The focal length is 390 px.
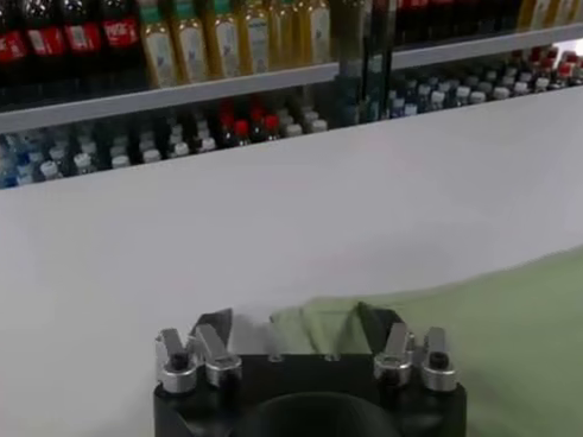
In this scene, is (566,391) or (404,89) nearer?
(566,391)

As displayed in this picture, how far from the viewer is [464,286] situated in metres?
0.252

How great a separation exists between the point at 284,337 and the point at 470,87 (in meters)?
1.238

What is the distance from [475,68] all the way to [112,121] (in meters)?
1.142

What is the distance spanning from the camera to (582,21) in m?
1.126

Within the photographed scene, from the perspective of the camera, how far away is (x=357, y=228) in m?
0.305

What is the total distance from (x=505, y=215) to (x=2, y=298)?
0.372m

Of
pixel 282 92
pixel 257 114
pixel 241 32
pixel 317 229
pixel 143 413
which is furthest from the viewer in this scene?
pixel 282 92

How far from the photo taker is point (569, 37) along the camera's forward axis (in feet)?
3.658

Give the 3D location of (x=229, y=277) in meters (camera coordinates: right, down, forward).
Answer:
(-0.042, 0.040, 0.265)

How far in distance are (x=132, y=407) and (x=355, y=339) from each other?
0.416ft

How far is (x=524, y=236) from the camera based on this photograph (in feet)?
0.958

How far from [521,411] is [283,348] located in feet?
0.393

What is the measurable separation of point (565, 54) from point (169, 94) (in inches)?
52.93

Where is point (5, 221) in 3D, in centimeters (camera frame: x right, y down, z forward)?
(-25.0, 0.2, 32.7)

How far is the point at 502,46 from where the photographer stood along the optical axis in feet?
3.490

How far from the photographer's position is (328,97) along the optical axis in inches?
42.38

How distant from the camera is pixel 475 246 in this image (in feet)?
0.936

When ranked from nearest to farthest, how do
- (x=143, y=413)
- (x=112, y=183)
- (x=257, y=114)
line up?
(x=143, y=413), (x=112, y=183), (x=257, y=114)

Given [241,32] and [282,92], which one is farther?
[282,92]

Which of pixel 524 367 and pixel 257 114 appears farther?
pixel 257 114

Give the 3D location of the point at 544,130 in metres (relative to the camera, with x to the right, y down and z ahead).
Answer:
(0.271, -0.095, 0.433)

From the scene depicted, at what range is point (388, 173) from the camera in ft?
1.212
